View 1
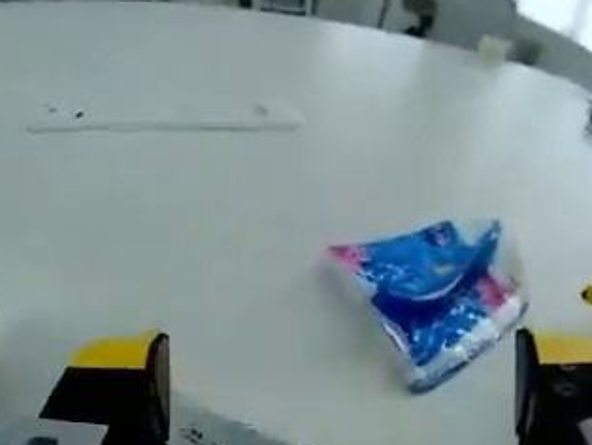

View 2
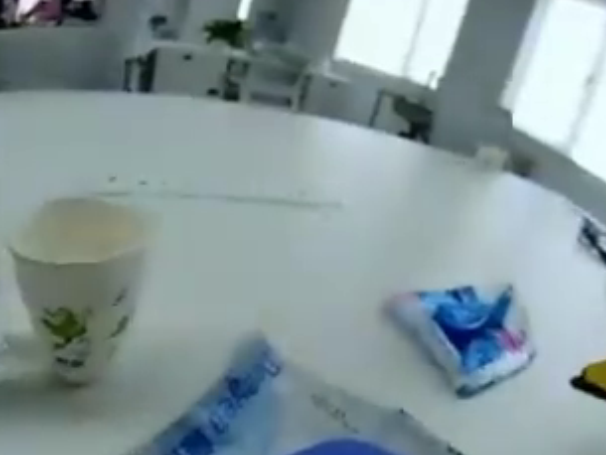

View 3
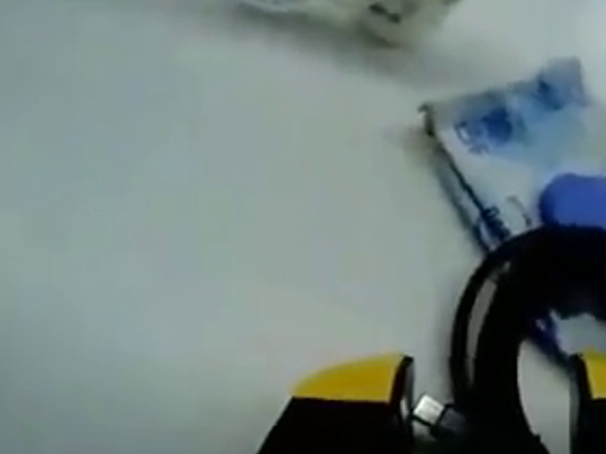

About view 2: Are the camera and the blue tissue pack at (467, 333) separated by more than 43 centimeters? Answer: no
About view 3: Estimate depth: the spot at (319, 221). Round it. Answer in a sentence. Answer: It's 16 centimeters away.
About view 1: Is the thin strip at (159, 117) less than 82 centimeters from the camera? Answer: yes
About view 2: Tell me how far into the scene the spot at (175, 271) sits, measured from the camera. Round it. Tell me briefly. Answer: Roughly 31 centimeters.
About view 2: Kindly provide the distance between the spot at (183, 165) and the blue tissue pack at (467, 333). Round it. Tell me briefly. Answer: roughly 38 centimeters
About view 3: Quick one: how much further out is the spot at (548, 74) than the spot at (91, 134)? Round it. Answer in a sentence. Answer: It's 3 centimeters farther away.
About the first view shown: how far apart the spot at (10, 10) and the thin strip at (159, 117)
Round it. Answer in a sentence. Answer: The distance is about 60 centimeters.
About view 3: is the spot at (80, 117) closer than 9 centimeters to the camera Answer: no
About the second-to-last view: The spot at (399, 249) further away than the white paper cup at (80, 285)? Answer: yes
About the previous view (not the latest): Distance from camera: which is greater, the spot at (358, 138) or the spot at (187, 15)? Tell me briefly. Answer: Looks like the spot at (187, 15).
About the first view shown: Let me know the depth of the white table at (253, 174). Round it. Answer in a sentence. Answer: It's about 34 centimeters away.
